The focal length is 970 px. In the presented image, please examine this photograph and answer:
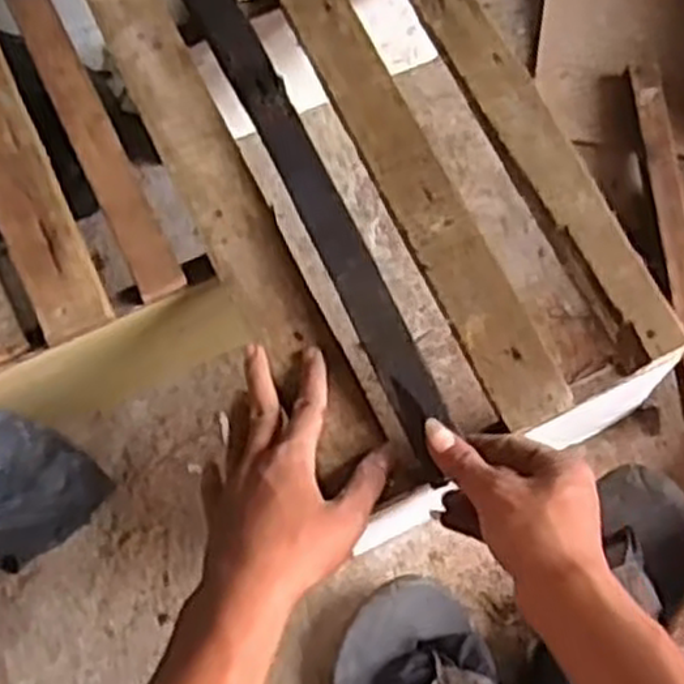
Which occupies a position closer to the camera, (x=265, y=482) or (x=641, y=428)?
(x=265, y=482)

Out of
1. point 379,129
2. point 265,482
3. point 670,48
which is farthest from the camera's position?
point 670,48

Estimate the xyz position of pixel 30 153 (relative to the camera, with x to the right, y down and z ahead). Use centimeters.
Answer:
(-20.9, -12.8, 68.6)

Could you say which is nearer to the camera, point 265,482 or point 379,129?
point 265,482

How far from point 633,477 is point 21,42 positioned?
0.549 metres

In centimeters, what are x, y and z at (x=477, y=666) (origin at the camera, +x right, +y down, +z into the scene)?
(9.6, 22.8, 67.2)

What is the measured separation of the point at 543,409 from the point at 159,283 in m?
0.265

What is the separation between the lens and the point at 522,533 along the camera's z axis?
0.492m

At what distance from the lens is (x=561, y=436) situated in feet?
2.414

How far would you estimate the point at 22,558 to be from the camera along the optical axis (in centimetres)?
72.5

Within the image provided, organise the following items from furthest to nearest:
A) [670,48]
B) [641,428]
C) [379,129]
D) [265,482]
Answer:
[670,48] > [641,428] > [379,129] > [265,482]

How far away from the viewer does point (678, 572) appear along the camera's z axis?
2.246ft

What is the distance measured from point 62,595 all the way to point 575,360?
43.3 centimetres

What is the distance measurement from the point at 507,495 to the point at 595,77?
1.607 feet

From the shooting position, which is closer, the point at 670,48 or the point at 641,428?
the point at 641,428

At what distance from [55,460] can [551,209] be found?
390 mm

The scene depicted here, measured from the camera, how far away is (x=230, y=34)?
68.7cm

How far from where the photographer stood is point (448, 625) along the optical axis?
0.692 m

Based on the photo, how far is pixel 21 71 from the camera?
719mm

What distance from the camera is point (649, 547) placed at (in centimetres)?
68.3

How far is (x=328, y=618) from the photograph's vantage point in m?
0.726

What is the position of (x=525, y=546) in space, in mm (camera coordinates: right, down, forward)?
(95, 105, 489)

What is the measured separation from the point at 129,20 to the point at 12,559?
0.398 m
